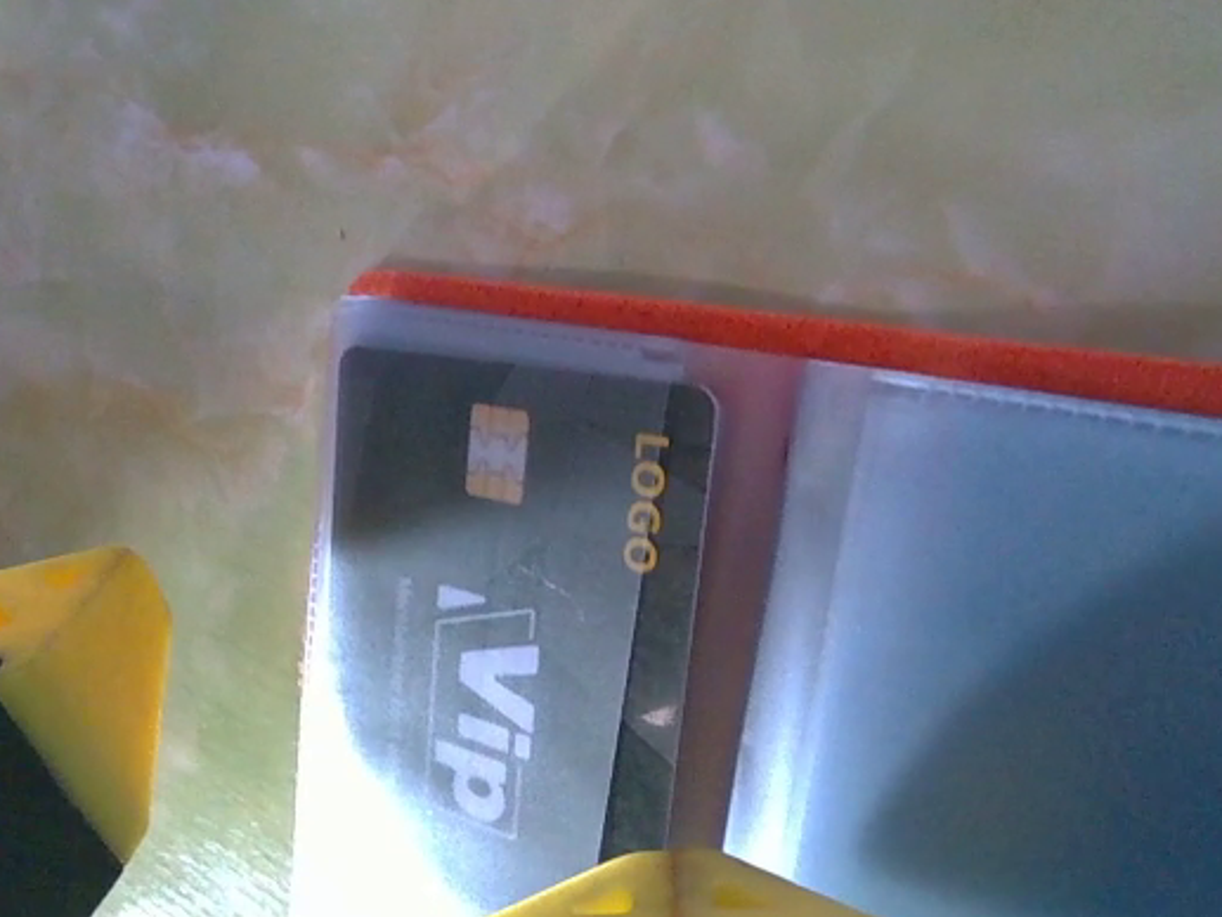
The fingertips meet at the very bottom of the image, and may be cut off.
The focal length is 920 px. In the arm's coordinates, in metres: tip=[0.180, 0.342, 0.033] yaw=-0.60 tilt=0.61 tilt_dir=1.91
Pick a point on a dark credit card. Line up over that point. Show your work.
Dark credit card: at (516, 523)
Where the gripper would land: (743, 837)
Offset right in the image ≈ -0.028 m
Offset up in the image ≈ 0.037 m
Image right, in the arm's axes = (cos(yaw), sin(yaw)) = (cos(-0.60), sin(-0.60)) = (0.825, -0.565)
Image up, in the arm's axes = (-sin(yaw), cos(yaw)) = (0.565, 0.825)
Move = offset right * image right + offset up * image up = -0.028 * (0.825, -0.565) + 0.037 * (0.565, 0.825) = (-0.002, 0.046) m
New position = tip + move = (0.180, 0.342) + (-0.002, 0.046) = (0.178, 0.388) m
Distance to move = sqrt((-0.002)^2 + 0.046^2) = 0.046 m
Lined up to begin with (within 0.02 m)? 0.046 >= 0.02, so no
